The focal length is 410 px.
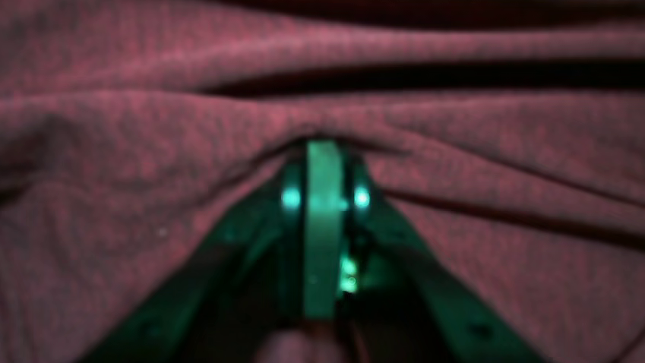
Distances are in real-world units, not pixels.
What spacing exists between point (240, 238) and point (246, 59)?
0.209ft

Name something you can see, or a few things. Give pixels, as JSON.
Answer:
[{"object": "t-shirt", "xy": [306, 42]}]

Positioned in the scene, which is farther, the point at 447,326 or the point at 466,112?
the point at 466,112

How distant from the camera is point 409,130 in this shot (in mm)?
130

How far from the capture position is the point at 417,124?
0.131 m

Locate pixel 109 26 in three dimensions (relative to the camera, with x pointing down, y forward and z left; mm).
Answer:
(-46, 124, 64)

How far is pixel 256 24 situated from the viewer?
0.131 m

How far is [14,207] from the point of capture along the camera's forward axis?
11.8 centimetres

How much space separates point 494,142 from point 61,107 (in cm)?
12.9

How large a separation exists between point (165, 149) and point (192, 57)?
29 millimetres

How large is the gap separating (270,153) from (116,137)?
4.3cm

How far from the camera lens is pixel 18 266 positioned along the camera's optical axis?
116mm

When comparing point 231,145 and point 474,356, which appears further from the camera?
point 231,145

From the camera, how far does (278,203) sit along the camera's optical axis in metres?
0.097

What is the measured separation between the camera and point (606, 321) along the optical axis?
0.140 m

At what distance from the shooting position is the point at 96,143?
0.115 metres

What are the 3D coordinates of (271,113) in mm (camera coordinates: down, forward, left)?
(-20, 122, 15)
